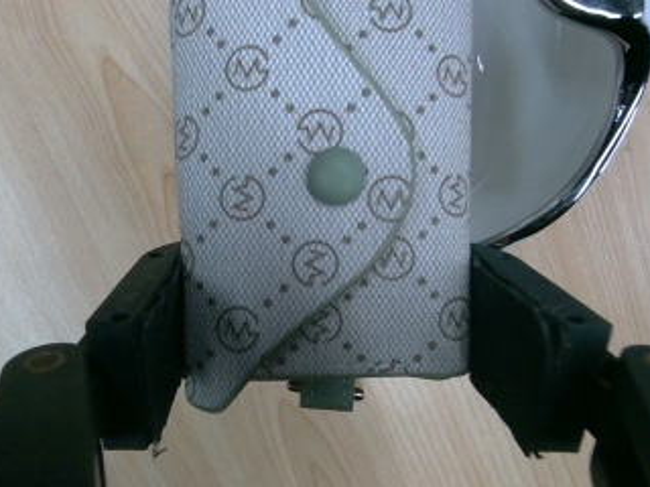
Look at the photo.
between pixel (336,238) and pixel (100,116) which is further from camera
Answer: pixel (100,116)
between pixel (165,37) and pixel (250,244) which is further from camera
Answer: pixel (165,37)
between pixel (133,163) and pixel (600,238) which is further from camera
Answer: pixel (600,238)
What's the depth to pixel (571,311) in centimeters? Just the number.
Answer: 7.2
